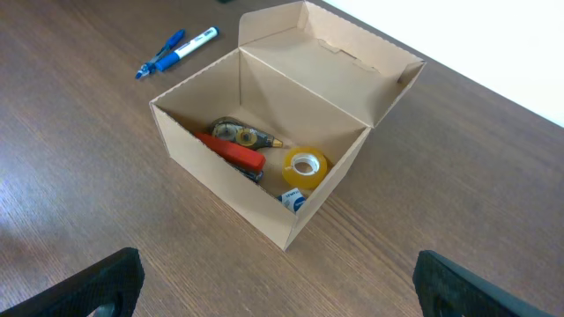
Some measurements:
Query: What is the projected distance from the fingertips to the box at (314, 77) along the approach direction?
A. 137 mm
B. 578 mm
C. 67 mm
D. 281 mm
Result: D
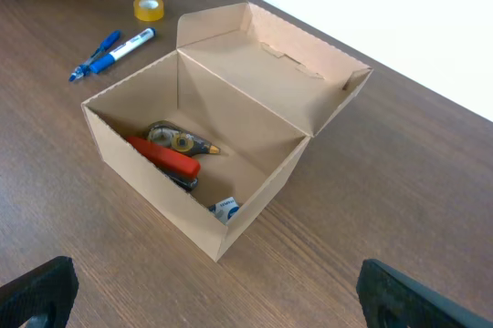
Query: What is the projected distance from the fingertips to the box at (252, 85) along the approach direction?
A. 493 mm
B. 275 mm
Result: B
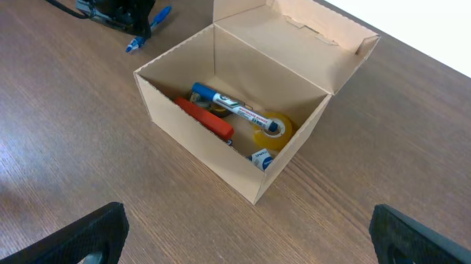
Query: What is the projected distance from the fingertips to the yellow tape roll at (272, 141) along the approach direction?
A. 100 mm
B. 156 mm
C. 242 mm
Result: C
